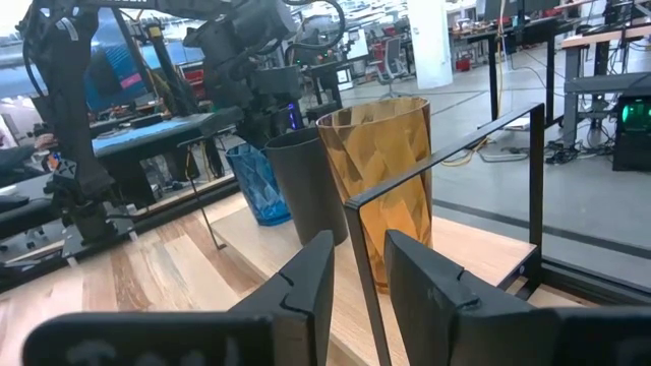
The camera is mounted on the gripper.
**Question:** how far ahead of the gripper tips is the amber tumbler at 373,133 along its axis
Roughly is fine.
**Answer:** 0.13 meters

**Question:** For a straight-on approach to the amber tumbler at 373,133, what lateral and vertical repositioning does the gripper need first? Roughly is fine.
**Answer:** 0.02 meters to the right, 0.01 meters up

